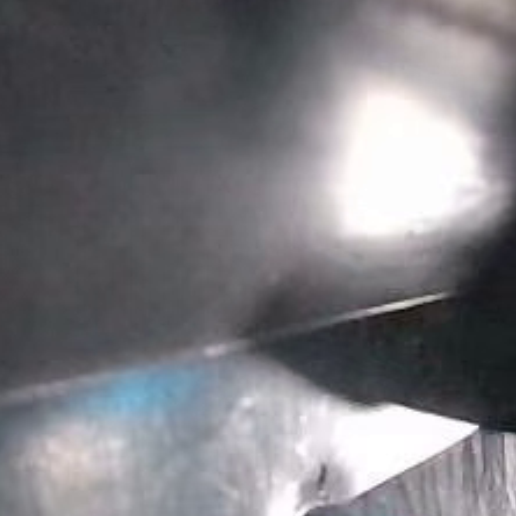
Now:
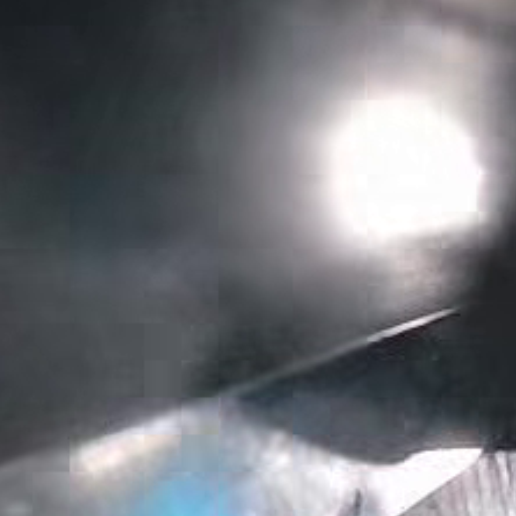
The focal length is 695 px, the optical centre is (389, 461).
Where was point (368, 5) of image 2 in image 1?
moved
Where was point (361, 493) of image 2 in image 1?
moved
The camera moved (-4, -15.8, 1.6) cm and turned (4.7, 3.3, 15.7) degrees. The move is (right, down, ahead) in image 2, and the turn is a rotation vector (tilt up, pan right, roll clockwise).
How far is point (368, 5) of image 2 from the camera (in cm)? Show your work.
Same point in image 1: it moved, so can't triangulate
Depth ≈ 5.7 cm
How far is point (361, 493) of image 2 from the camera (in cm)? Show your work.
Same point in image 1: it moved, so can't triangulate
Depth ≈ 7.3 cm
